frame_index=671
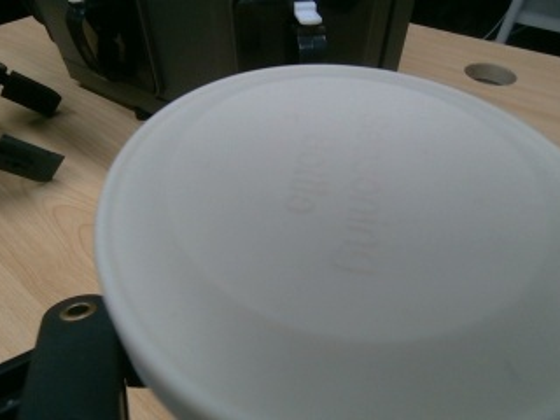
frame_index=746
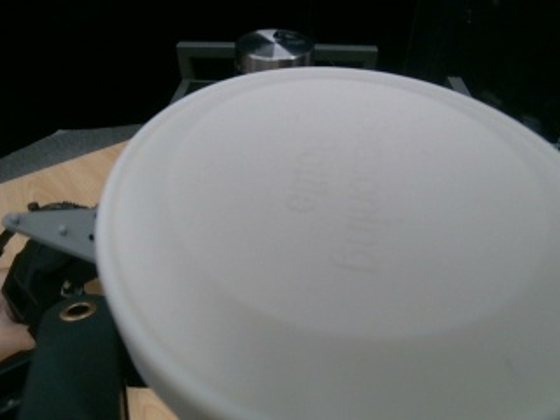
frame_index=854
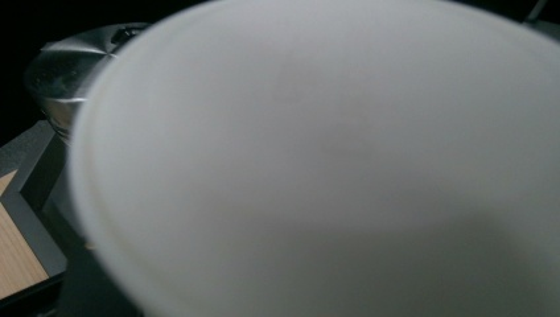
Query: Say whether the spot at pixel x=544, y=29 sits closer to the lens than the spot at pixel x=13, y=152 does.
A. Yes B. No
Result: B
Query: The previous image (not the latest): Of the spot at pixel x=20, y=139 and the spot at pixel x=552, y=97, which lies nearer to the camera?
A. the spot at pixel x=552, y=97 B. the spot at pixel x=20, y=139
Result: B
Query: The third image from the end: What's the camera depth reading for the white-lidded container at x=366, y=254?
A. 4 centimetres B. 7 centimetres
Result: B
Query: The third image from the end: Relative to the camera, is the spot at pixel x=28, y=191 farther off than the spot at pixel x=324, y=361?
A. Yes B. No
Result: A
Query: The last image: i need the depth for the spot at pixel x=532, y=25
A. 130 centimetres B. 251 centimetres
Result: A
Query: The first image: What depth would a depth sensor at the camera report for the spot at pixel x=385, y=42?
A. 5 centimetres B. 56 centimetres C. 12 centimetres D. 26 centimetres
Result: D
